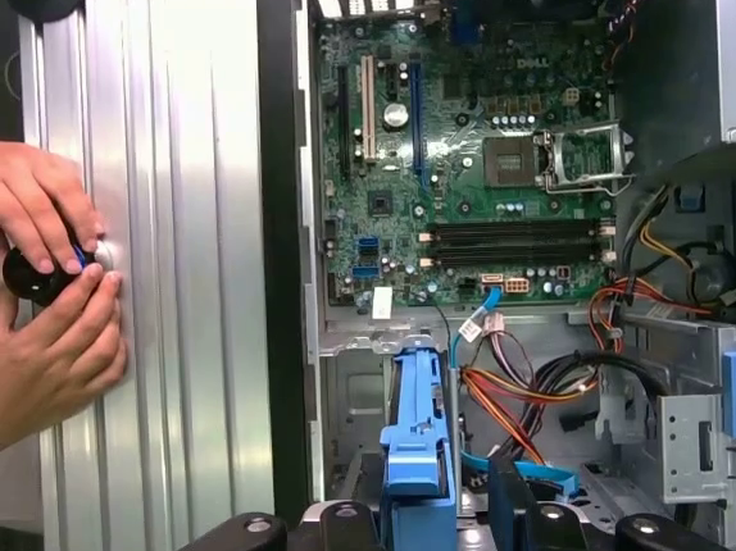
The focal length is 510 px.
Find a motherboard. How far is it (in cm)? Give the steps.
Pixel: (445, 122)
Edges: (464, 33), (469, 303)
Size in the image = sqrt((469 - 464)^2 + (303 - 33)^2) = 270 px
True size ≈ 22.9 cm
Distance = focal length * true size / size in the image = 510 * 22.9 / 270 = 43.3 cm
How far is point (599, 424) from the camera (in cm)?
38.5
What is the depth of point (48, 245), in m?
0.40
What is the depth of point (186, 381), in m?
0.45
